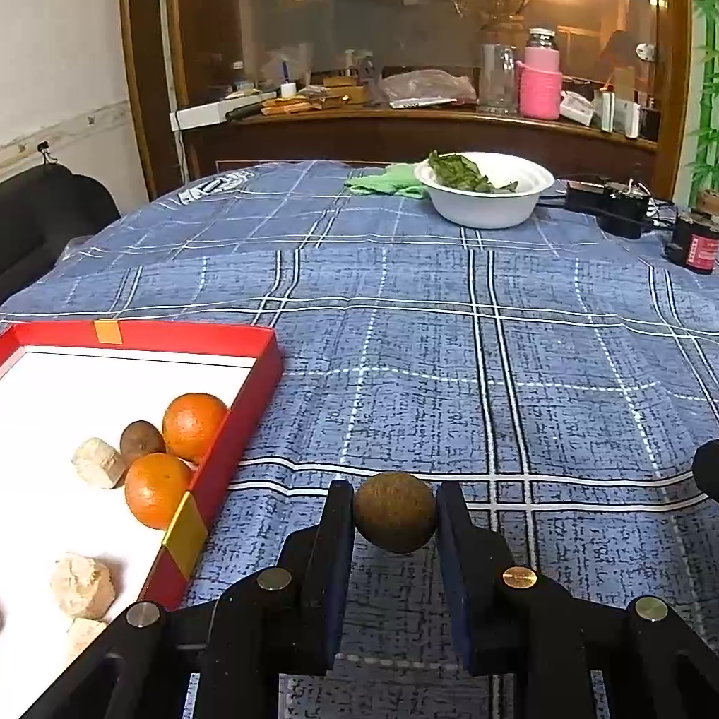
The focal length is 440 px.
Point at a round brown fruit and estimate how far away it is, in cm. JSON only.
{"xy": [395, 522], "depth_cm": 10.5}
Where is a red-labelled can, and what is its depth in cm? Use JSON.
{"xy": [695, 249], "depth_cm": 35.2}
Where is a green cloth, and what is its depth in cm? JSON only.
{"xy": [386, 183], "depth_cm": 52.2}
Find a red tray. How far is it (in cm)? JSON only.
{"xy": [259, 381], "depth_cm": 21.9}
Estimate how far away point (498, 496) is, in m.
0.18
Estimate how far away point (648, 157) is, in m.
0.62
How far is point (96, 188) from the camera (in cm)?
103.0
